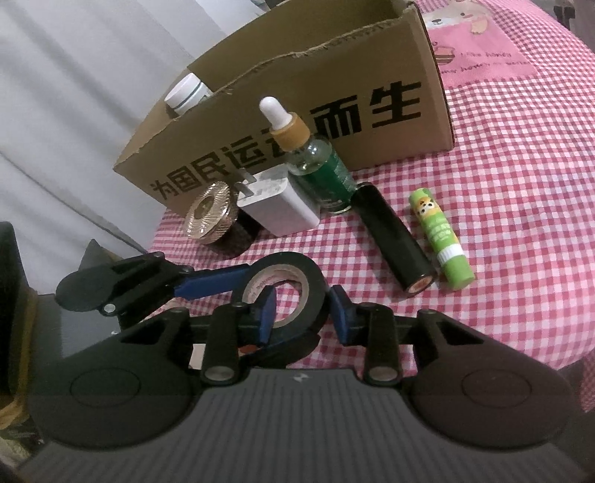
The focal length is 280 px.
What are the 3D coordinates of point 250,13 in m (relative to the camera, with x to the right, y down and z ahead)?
(-0.320, -1.357, 1.352)

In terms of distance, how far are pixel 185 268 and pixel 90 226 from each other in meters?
0.999

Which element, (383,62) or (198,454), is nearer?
(198,454)

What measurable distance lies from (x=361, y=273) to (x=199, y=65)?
37.9cm

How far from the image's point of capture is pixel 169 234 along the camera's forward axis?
333 mm

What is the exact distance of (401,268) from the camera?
144mm

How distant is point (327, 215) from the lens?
0.695ft

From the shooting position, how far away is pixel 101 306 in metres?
0.124

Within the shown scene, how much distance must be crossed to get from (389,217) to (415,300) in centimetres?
5.2

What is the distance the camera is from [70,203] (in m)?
0.775

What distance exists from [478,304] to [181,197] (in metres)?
0.287

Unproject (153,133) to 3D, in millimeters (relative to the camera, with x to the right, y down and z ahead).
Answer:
(-184, -118, 298)

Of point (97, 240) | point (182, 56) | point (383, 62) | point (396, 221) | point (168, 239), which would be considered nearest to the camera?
point (383, 62)

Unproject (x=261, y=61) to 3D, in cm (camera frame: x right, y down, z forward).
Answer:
(-5.6, -23.5, 34.0)

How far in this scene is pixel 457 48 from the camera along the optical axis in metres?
0.225

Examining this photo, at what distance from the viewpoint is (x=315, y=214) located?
0.686 ft

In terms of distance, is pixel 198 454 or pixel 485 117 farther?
pixel 485 117

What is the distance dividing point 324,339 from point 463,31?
371 mm

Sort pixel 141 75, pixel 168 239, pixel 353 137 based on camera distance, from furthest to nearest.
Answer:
pixel 141 75
pixel 168 239
pixel 353 137

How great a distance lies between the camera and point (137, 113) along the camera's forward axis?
3.421 ft

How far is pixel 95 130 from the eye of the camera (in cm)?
88.0

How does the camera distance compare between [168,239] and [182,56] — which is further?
[182,56]

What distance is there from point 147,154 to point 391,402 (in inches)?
10.12
